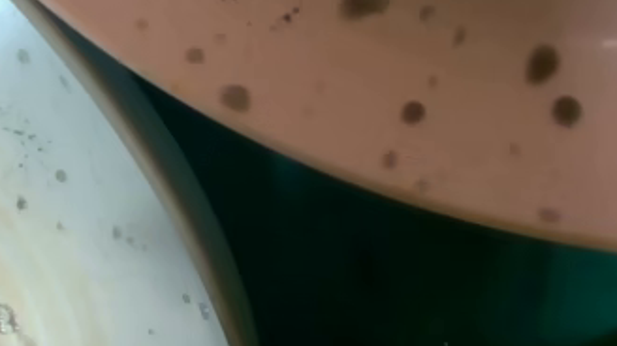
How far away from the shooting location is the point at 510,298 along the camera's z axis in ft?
0.272

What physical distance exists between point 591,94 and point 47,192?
71 mm

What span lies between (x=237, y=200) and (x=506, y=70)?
0.039 meters

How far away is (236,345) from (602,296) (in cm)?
4.9

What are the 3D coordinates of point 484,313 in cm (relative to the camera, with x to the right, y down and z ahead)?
(2.4, 1.9, 8.5)

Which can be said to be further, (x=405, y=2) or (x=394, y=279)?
(x=394, y=279)

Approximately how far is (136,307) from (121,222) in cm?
1.4

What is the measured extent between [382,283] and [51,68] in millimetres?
54

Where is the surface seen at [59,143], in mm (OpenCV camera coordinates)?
(-35, -4, 83)

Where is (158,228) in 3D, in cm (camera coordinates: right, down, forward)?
(-2.1, 0.8, 8.5)

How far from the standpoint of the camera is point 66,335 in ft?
0.317

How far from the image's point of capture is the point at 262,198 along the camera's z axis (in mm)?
86

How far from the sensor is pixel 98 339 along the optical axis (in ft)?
0.313

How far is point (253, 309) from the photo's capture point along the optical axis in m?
0.092

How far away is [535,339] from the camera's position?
0.084 m

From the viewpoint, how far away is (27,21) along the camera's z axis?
7.7cm

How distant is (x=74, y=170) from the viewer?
0.277 feet

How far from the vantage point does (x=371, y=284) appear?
0.287ft

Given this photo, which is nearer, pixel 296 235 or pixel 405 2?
pixel 405 2

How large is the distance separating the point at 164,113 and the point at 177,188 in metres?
0.010
